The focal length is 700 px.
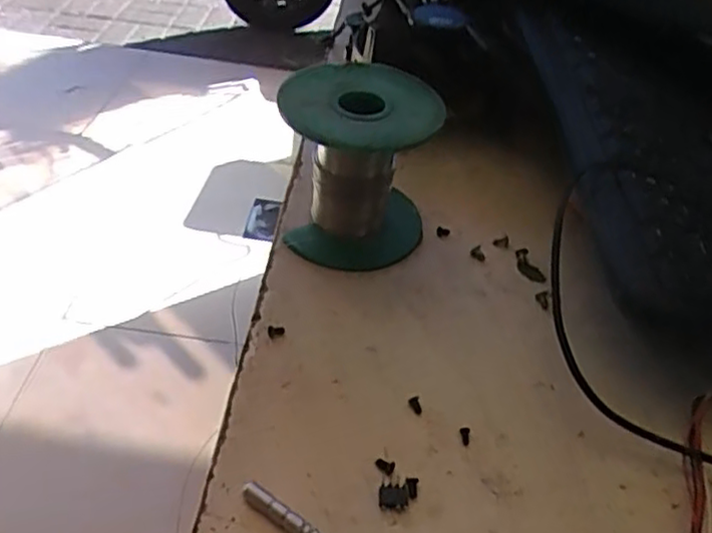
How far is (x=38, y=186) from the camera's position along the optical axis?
4.349 ft

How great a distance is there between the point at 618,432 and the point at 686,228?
0.278 feet

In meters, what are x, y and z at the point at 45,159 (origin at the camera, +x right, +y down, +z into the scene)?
(-0.589, -0.203, 1.324)

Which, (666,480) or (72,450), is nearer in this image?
(666,480)

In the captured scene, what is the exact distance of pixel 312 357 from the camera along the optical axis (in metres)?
0.27

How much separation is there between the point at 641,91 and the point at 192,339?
96.2cm

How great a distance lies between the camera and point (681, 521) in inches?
9.28

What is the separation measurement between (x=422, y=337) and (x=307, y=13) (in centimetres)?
178.7

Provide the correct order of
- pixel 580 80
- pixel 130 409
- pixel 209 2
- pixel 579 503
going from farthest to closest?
pixel 209 2
pixel 130 409
pixel 580 80
pixel 579 503

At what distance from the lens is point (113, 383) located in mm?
1132

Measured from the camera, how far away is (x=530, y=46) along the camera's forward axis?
1.210ft

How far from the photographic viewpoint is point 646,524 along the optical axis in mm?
235

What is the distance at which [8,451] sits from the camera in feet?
3.48

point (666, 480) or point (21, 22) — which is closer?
point (666, 480)

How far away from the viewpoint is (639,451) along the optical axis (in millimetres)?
253

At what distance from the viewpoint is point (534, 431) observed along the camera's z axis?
10.10 inches

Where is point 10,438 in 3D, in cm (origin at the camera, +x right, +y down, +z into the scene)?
(-52.3, 26.1, 105.8)

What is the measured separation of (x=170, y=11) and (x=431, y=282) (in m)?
1.74

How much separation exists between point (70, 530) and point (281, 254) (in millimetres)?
970

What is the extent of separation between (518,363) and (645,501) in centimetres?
6.6

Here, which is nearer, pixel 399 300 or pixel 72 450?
pixel 399 300

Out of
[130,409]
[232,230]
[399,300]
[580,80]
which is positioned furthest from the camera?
[232,230]

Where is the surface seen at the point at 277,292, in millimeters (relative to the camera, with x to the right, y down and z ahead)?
(-33, 11, 292)
